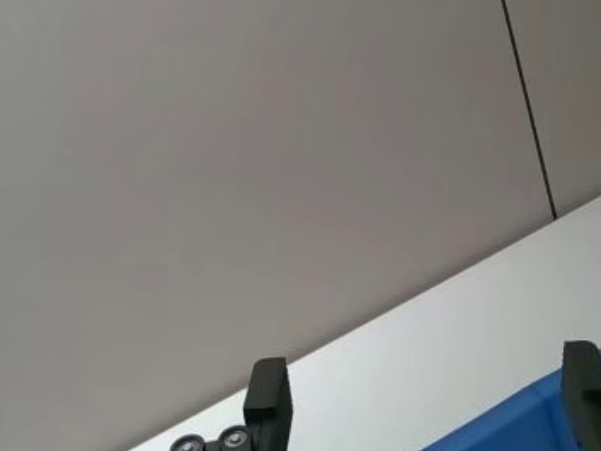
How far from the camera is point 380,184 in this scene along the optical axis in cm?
56.9

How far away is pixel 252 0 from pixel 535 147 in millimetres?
298

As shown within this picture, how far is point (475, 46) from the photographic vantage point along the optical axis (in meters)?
0.564

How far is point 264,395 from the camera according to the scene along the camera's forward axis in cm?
17.2

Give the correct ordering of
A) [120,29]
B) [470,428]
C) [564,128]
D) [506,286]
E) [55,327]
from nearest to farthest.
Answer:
[470,428], [120,29], [55,327], [506,286], [564,128]

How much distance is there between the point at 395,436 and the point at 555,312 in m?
0.160

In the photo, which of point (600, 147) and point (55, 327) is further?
point (600, 147)

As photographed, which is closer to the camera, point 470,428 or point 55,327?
point 470,428

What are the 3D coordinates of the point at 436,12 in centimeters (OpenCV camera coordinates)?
(11.4, -17.9, 54.4)

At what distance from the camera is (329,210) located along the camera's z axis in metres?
0.559

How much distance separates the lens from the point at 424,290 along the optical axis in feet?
1.998

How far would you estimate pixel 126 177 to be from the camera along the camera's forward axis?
0.502 m

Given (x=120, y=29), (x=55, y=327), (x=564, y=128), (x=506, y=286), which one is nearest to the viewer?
(x=120, y=29)

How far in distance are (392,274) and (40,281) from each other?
10.91 inches

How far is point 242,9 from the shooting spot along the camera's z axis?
0.495m

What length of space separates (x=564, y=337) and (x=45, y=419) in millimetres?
376

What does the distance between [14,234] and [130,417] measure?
0.163m

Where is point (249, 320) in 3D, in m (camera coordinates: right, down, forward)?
(-0.039, 0.075, 0.558)

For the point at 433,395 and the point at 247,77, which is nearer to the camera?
the point at 433,395

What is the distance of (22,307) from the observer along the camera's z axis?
498 mm

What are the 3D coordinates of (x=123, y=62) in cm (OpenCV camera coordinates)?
(-12.4, -11.5, 48.1)

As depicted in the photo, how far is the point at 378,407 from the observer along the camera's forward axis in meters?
0.487

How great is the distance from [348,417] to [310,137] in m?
0.213
